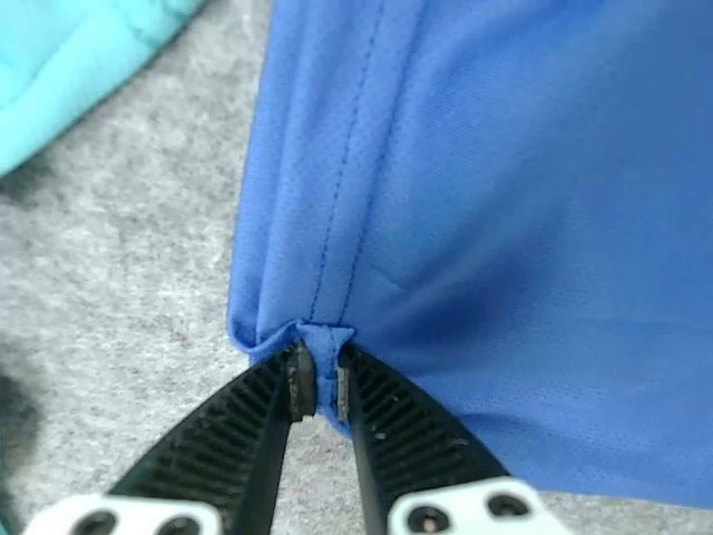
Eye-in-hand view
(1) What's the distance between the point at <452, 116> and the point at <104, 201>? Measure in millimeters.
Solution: 72
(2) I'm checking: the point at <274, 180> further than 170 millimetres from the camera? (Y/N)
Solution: N.
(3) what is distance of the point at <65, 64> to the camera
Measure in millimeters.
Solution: 87
